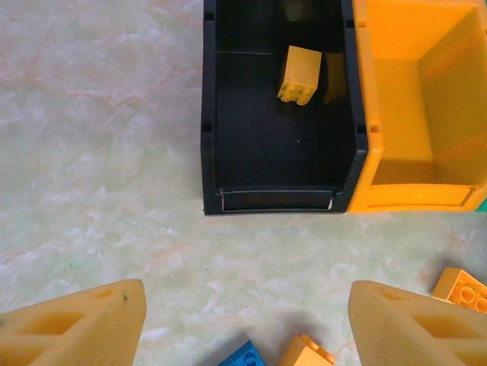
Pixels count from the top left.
**Question:** To push the orange bin near (x=423, y=47) off the nearer of the photo's left and right edges, which side of it do I poke, right or left?
**Answer:** Left

**Question:** Which side of the frame should the arm head for if it wants to avoid the orange bin near (x=423, y=47): left or right?
**Answer:** Left

**Question:** If you subtract the horizontal image position of the orange lego near (x=457, y=287) from that of the blue lego near (x=246, y=351), measured from the left edge, is the result positive?
**Answer:** No

